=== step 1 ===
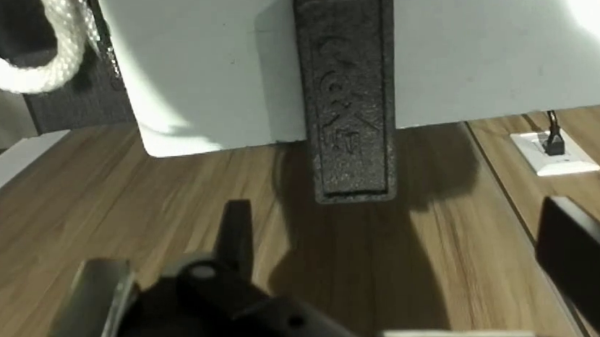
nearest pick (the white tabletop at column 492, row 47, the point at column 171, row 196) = the white tabletop at column 492, row 47
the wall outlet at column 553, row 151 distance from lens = 31.1 inches
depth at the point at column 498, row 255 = 24.1 inches
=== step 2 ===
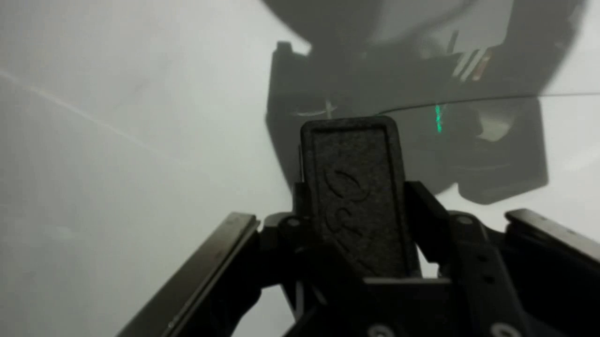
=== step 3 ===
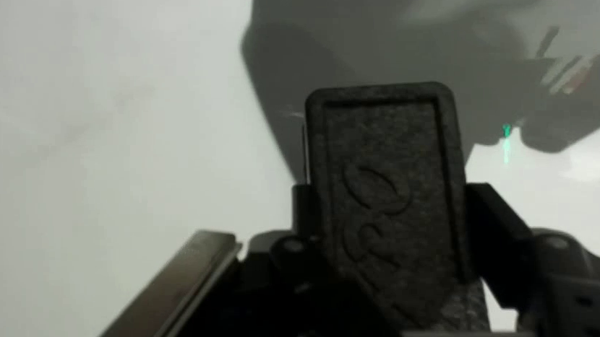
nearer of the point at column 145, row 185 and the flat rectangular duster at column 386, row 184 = the flat rectangular duster at column 386, row 184
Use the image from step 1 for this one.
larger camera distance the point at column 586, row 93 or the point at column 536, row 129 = the point at column 536, row 129
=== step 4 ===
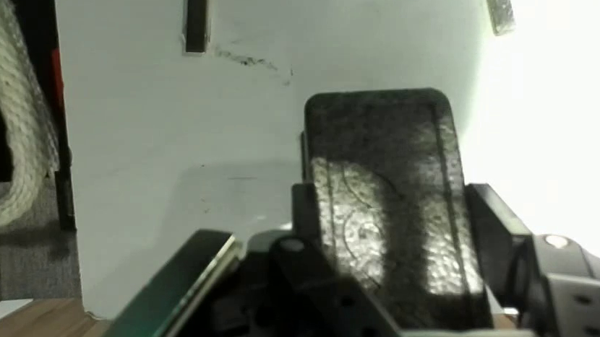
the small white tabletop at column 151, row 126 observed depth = 10.4 inches
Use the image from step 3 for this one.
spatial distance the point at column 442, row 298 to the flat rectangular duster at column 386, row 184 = 1.4 inches
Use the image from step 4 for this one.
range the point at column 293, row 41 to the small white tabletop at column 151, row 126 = 3.2 inches
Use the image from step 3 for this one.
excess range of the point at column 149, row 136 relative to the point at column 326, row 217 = 5.5 inches
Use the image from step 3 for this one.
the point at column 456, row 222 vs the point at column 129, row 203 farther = the point at column 129, row 203
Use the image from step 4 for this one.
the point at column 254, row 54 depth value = 10.0 inches
